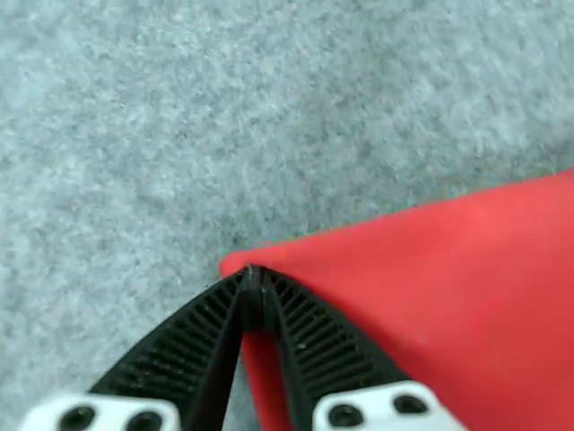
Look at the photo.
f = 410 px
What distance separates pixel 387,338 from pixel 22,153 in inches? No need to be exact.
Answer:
5 inches
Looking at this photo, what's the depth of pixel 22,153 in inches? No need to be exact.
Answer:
6 inches
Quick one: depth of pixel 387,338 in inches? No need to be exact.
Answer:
5 inches
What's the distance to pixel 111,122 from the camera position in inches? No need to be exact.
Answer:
6 inches
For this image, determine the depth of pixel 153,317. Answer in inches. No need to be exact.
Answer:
5 inches
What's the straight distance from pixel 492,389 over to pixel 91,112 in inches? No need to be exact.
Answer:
6 inches
